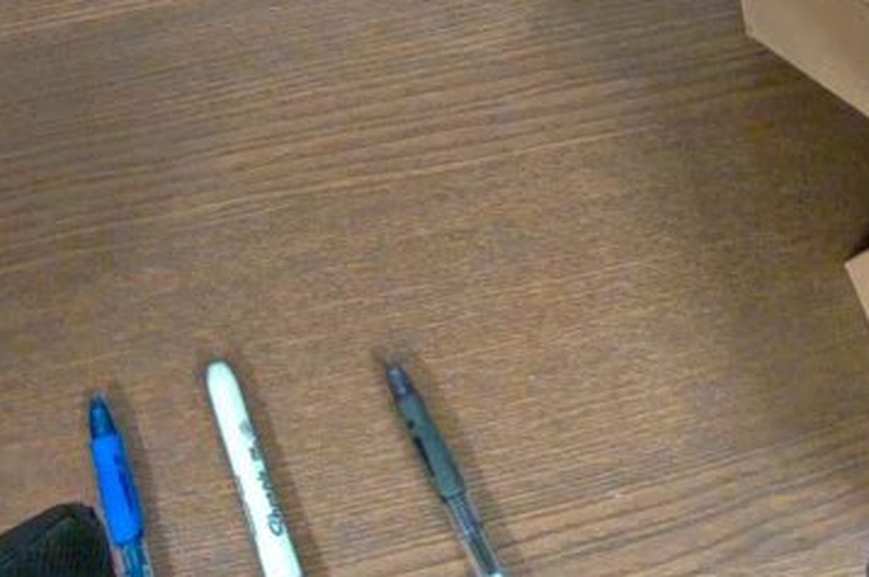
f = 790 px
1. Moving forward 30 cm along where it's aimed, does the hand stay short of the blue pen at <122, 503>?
no
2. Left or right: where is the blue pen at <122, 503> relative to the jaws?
left
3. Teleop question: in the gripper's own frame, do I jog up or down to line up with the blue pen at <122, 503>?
down
